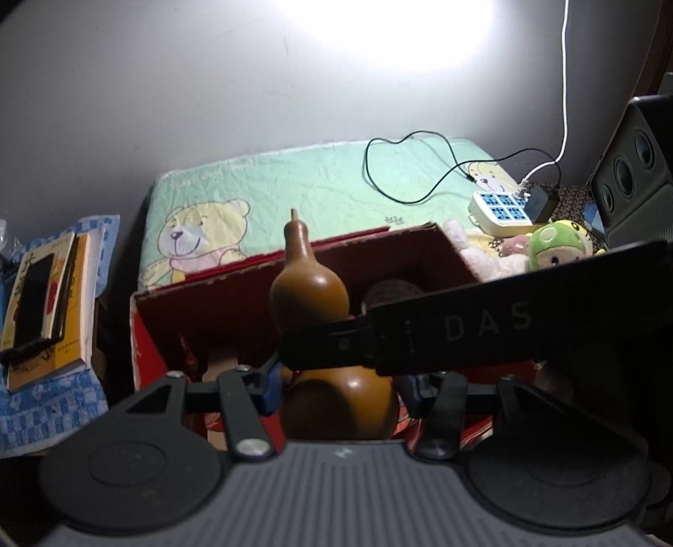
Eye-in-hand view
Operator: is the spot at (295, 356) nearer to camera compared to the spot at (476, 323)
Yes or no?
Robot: no
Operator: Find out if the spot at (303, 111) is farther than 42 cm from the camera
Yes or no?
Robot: yes
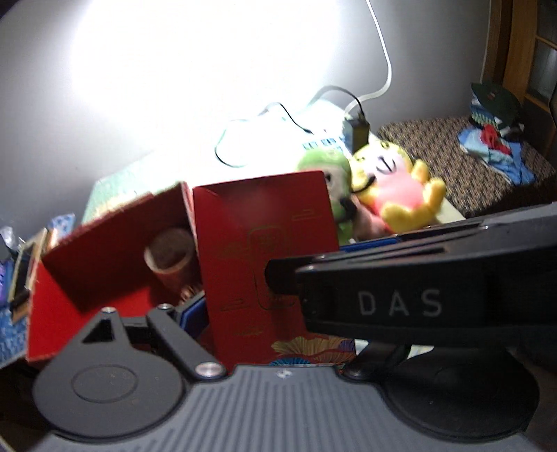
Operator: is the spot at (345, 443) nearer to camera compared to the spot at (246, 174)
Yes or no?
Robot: yes
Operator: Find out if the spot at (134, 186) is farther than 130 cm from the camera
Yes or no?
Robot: no
